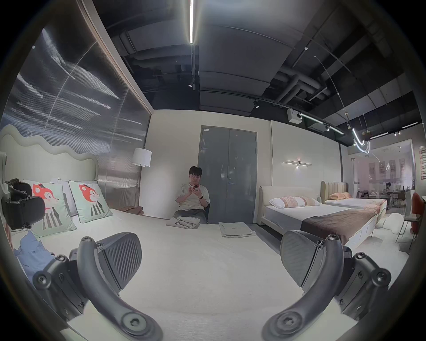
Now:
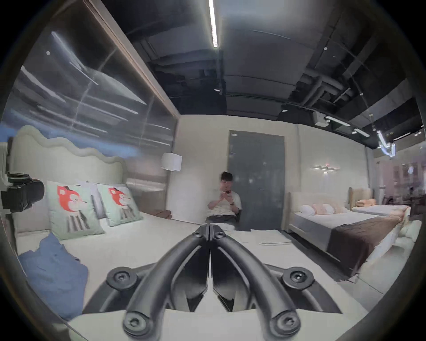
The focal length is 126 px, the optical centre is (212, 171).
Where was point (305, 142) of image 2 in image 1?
[277, 138]
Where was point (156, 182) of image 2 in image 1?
[128, 179]
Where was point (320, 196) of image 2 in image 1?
[292, 190]
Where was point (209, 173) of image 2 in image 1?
[180, 169]
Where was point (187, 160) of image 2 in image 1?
[159, 155]
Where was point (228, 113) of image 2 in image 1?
[201, 109]
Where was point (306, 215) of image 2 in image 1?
[276, 208]
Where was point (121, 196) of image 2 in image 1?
[91, 193]
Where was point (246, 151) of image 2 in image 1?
[218, 146]
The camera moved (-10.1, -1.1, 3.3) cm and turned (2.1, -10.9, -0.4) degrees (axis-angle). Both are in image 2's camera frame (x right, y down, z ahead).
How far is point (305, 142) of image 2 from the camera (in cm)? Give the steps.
In image 1: (277, 138)
Lens distortion: too large to triangulate
Depth ≈ 271.9 cm
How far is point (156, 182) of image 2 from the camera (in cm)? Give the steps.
In image 1: (128, 179)
Lens distortion: too large to triangulate
Depth ≈ 242.5 cm
